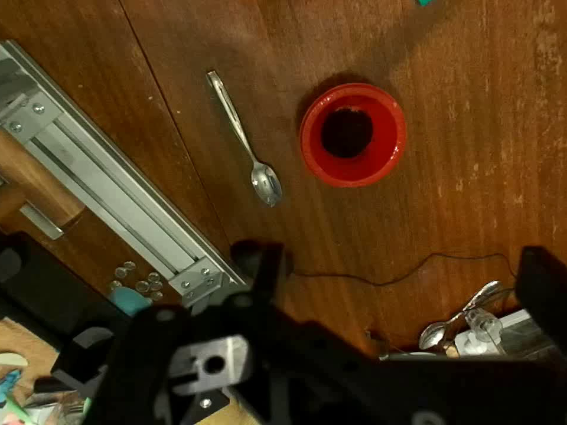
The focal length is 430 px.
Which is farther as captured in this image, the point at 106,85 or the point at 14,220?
the point at 14,220

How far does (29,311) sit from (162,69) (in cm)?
33.8

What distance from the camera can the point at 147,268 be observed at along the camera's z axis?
2.415 feet

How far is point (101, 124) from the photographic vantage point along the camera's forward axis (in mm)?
626

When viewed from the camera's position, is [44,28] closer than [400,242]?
Yes

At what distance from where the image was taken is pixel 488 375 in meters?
0.09

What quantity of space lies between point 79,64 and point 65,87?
0.125 feet

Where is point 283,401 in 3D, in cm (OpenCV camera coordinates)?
(0.0, 4.3, 9.9)

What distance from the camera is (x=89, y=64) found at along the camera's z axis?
589 mm

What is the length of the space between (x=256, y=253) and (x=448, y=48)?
42.2cm

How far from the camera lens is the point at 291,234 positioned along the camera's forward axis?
723mm

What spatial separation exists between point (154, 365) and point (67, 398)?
87.0cm

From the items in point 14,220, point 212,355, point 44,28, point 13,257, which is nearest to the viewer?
point 212,355

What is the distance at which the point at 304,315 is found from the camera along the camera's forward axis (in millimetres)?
806

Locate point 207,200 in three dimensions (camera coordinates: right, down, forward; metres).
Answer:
(-0.117, -0.018, 0.687)

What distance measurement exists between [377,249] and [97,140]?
0.47 m

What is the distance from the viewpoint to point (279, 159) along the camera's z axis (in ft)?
2.17

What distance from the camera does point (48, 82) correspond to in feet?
1.91

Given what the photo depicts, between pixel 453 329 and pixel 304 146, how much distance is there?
50.9 cm

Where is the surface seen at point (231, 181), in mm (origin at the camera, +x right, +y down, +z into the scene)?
(-78, -48, 674)

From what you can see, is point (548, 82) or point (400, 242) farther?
point (400, 242)

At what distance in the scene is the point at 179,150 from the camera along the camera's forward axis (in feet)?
2.12

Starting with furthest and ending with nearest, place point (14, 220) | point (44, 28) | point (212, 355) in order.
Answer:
point (14, 220) → point (44, 28) → point (212, 355)
